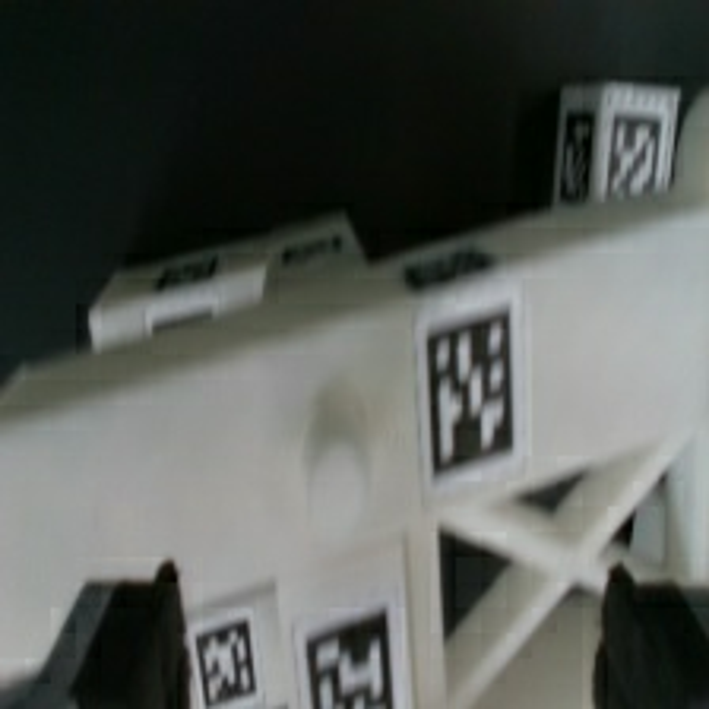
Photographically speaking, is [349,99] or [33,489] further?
[349,99]

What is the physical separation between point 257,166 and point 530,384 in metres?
0.12

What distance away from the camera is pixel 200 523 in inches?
4.33

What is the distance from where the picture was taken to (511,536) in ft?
0.43

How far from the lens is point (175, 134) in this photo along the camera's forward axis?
7.58 inches

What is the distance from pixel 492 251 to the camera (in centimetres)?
12.4

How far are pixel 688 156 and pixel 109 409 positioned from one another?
0.14 m

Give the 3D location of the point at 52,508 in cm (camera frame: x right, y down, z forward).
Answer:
(-6.4, 1.9, 10.5)

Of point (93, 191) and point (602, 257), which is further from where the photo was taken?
point (93, 191)

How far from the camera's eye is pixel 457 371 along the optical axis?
114mm

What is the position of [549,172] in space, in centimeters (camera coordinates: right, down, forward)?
(8.1, -4.2, 21.4)

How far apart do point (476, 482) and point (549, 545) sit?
0.03 metres

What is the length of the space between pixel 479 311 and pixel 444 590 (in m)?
0.14

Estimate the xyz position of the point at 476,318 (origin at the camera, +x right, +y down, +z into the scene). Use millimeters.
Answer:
(26, -4, 113)

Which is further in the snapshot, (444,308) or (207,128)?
(207,128)

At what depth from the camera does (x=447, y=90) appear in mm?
204

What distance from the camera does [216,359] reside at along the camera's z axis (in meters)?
0.11

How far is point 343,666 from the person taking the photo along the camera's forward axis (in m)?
0.12

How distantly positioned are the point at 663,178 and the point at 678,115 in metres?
0.04

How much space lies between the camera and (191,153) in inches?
7.65

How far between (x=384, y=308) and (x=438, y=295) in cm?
1.2
